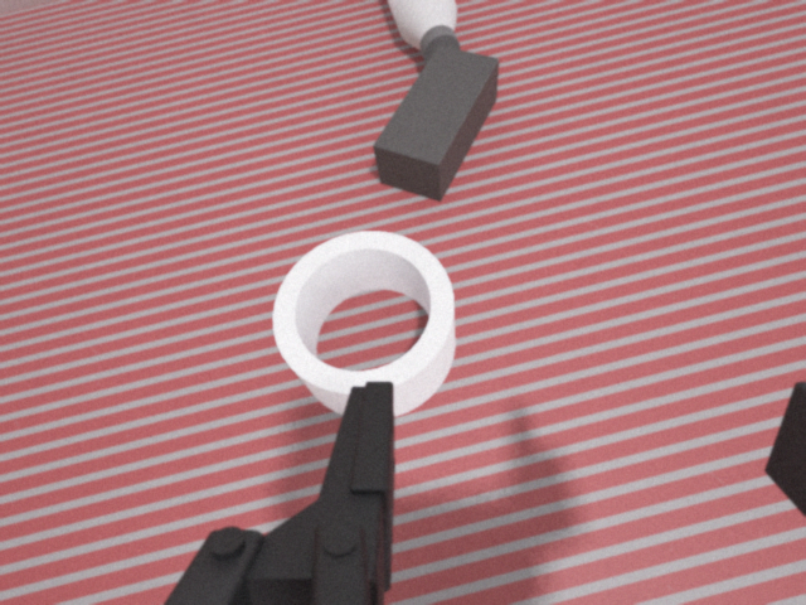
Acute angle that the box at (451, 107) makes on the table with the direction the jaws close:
64°
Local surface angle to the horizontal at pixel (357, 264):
90°
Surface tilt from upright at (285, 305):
90°
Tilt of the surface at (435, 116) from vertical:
90°
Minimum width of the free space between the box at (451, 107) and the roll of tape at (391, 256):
6.6 centimeters
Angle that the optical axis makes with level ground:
61°
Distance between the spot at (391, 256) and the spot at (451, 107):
12.9 centimeters
